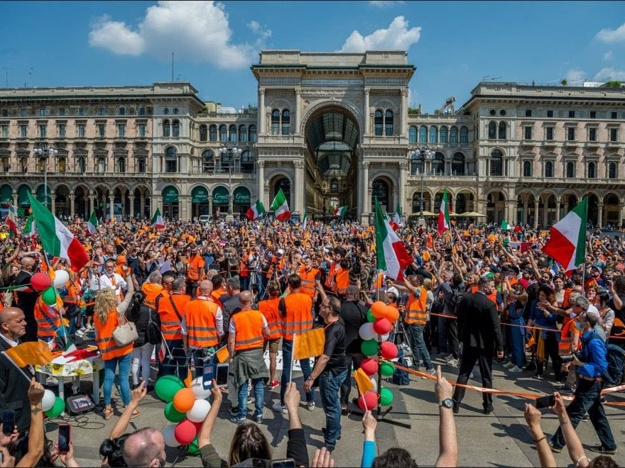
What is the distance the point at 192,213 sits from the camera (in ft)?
201

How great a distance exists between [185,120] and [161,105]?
3.59 metres

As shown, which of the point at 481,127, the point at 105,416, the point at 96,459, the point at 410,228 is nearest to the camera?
the point at 96,459

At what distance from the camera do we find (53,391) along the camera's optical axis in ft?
21.2

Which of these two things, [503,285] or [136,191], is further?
[136,191]

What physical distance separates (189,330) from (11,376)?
2579 millimetres

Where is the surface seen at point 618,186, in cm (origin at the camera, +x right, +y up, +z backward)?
(3854, 603, -5967)

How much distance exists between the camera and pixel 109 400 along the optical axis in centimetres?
634

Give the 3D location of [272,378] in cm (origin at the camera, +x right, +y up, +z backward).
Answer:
(-62, -222, -733)

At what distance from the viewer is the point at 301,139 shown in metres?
54.8

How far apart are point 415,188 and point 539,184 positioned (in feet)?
52.3

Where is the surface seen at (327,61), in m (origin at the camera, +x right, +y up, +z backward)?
(1.81, 20.41, -56.15)

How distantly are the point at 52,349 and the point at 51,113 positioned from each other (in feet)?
218

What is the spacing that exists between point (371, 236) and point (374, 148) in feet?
103

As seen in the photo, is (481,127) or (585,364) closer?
(585,364)

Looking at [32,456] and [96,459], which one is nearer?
[32,456]

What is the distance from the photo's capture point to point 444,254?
16651 mm

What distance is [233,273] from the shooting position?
45.4 feet

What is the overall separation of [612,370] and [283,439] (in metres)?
4.21

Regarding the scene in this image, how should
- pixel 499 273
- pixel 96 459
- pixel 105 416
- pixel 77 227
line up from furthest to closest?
pixel 77 227 → pixel 499 273 → pixel 105 416 → pixel 96 459

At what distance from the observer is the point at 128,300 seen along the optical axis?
6852mm

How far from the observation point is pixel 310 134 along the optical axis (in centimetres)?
6656

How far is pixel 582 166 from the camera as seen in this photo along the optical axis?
60.2 meters
